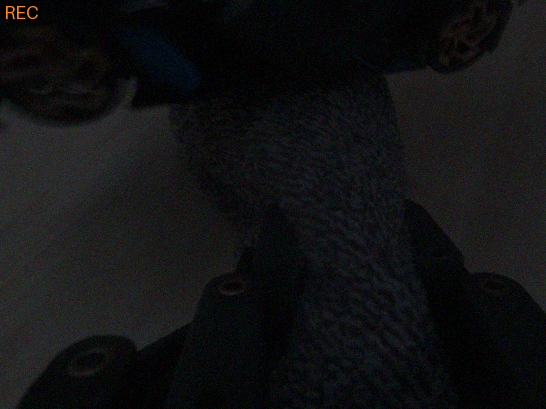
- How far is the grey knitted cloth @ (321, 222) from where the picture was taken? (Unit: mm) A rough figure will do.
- around 72 mm
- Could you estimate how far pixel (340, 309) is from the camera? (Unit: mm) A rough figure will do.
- around 60 mm
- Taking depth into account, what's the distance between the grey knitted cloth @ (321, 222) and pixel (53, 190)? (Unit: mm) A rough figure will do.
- around 123 mm
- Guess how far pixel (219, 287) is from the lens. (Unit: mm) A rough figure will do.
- around 70 mm
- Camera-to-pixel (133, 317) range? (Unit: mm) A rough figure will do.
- around 127 mm
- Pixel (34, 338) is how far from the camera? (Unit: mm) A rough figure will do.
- around 123 mm
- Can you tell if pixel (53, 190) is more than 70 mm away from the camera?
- yes
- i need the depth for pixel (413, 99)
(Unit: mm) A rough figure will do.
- around 184 mm
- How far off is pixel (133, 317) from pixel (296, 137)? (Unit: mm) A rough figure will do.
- around 85 mm
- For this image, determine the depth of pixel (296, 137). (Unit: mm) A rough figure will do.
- around 83 mm
